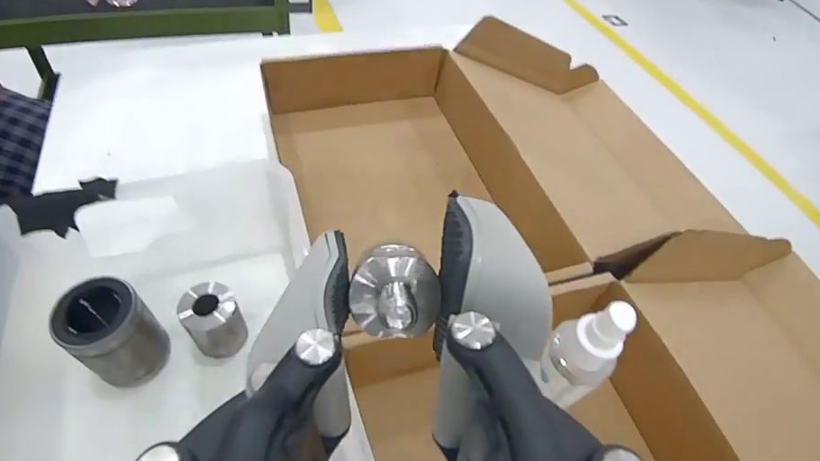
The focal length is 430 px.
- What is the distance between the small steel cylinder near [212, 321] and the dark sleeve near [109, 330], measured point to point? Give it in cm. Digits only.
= 5.9
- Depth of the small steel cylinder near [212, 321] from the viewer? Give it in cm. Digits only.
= 29.4
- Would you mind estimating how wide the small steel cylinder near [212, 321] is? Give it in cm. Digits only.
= 3.7
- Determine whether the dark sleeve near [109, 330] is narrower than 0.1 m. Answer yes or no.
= yes
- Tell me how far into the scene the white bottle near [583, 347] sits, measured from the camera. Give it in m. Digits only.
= 0.235
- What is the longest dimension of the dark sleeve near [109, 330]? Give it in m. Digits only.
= 0.082
